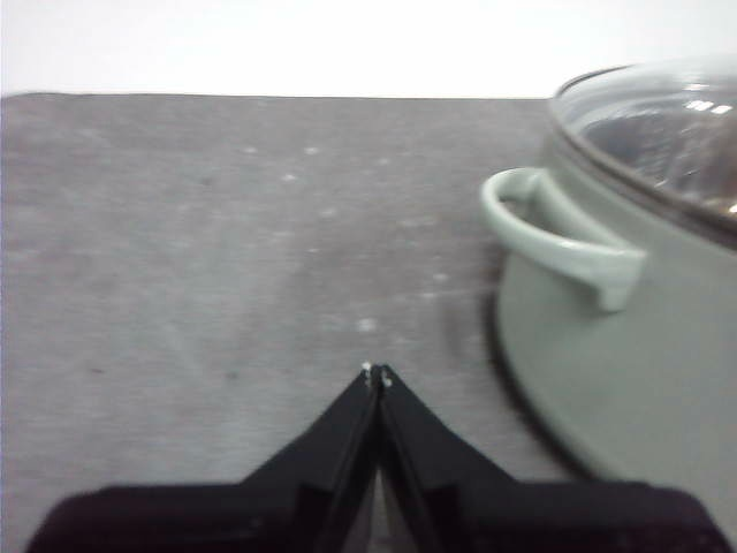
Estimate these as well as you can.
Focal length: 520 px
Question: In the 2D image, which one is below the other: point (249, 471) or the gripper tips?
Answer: point (249, 471)

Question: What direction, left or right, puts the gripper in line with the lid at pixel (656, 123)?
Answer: right

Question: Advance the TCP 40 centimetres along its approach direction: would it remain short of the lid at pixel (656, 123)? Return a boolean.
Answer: false

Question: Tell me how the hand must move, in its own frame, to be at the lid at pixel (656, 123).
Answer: right by 16.0 centimetres, up by 4.9 centimetres and forward by 19.7 centimetres

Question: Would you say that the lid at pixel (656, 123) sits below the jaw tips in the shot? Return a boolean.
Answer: false

